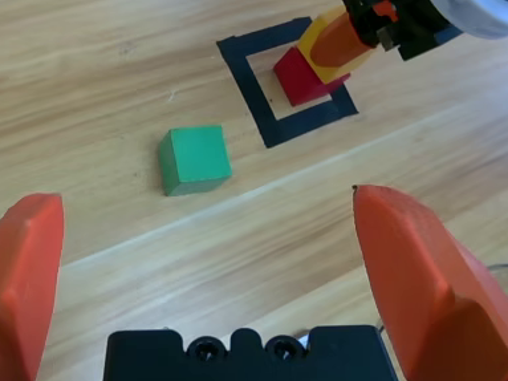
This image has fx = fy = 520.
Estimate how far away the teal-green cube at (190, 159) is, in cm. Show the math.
Real span ≈ 5.0 cm
Opposite edges: (161, 164), (227, 155)
Apparent span = √((227 − 161)² + (164 − 155)²) = 67 px
Distance from the camera = focal length × real span / apparent span = 520 × 5.0 / 67 = 38.8 cm
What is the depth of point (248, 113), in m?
0.440
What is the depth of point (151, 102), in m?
0.419
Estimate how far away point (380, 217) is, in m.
0.122
